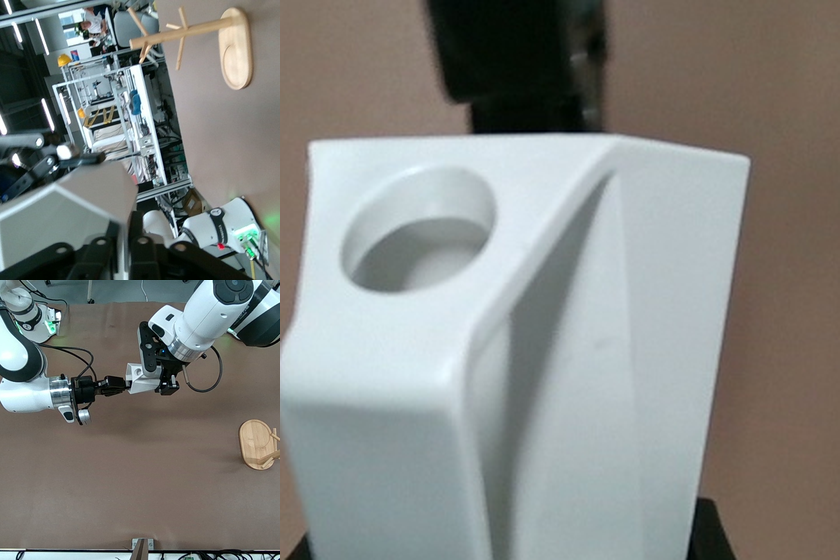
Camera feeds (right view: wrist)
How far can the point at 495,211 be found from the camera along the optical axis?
111 mm

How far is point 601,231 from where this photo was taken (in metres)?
0.12

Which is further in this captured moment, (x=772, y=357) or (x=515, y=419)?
(x=772, y=357)

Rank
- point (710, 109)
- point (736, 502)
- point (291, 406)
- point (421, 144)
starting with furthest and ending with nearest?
1. point (710, 109)
2. point (736, 502)
3. point (421, 144)
4. point (291, 406)

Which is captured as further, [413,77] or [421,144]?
[413,77]

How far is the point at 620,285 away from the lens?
0.426 ft

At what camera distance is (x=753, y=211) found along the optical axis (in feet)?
1.97

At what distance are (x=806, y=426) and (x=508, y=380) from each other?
0.51 meters

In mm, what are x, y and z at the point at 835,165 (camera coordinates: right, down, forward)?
(244, -102, 613)

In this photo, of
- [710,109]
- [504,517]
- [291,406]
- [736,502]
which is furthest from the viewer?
[710,109]

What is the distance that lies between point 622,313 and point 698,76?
53.1 centimetres

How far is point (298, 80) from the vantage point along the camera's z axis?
585 millimetres

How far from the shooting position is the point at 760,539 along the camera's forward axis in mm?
556

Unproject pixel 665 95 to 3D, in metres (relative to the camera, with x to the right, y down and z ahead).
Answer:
(0.093, -0.162, 0.610)

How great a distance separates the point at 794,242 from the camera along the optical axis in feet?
1.96

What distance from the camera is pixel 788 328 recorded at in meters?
0.59

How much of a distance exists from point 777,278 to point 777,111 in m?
0.15

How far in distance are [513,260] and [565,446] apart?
50 millimetres

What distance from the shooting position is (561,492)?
139 mm

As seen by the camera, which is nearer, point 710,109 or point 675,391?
point 675,391

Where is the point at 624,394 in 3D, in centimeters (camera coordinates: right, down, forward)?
(1.3, 2.3, 13.7)

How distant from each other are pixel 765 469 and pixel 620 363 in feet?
1.57
